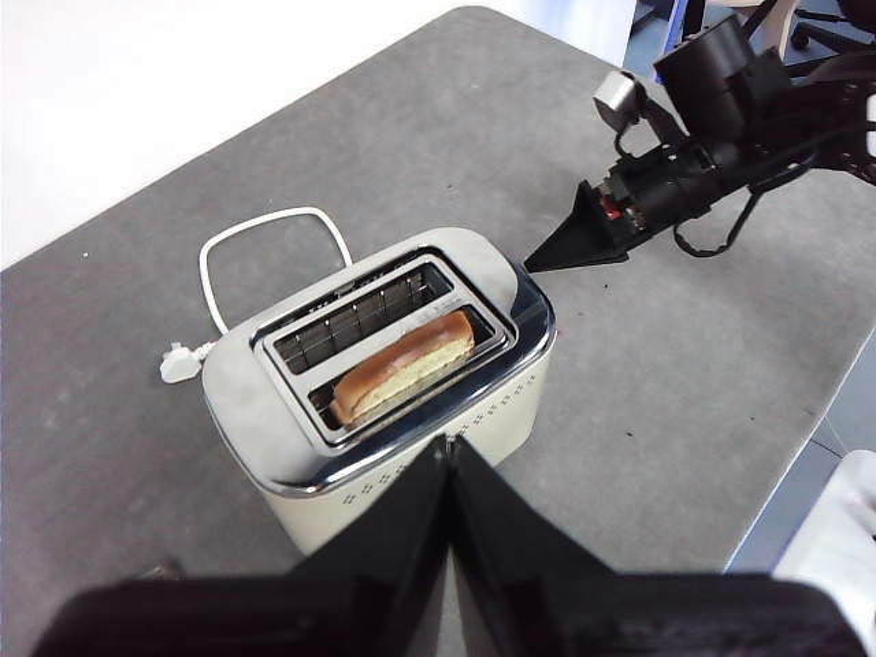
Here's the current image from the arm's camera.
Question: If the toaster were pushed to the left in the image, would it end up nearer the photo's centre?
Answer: no

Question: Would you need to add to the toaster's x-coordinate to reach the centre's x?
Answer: yes

